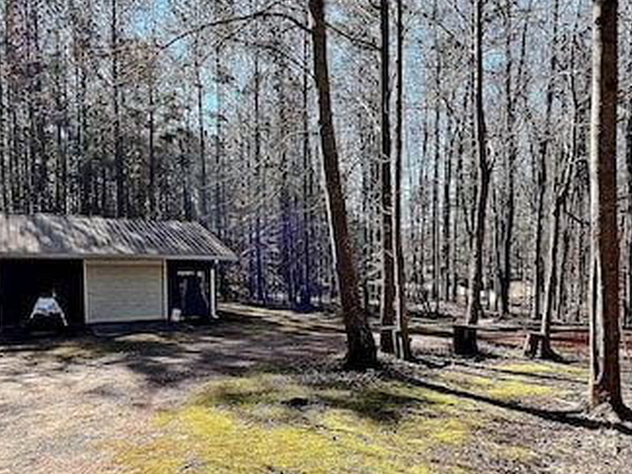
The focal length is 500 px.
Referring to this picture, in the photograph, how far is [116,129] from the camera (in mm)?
22071

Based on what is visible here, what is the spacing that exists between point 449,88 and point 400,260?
18.6ft

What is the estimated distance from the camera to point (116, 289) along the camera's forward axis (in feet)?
49.0

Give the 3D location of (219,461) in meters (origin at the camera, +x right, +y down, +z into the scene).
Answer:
(-0.81, 1.90, 3.98)

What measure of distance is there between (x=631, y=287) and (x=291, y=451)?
18.6 metres

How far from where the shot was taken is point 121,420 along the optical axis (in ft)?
17.2

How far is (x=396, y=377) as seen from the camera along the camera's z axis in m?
7.05

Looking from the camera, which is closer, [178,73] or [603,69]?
[603,69]

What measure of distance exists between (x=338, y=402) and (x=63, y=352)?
6.81 meters

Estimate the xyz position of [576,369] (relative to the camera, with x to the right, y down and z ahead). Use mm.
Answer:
(4005, 2073, 7295)

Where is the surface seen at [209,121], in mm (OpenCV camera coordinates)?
(-4544, -4704, 22737)

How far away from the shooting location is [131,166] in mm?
23951

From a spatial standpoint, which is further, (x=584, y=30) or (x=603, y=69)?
(x=584, y=30)

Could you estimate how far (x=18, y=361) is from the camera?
29.3ft

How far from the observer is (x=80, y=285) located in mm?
14432

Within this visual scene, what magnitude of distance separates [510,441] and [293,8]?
6.99 m

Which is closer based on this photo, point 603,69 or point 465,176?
point 603,69

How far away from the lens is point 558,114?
36.6ft

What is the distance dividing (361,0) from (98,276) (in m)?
10.1

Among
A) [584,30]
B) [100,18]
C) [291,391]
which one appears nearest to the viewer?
[291,391]

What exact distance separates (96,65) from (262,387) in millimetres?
4446

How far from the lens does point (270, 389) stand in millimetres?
6502

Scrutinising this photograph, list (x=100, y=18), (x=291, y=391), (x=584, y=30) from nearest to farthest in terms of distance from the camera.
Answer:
1. (x=291, y=391)
2. (x=584, y=30)
3. (x=100, y=18)
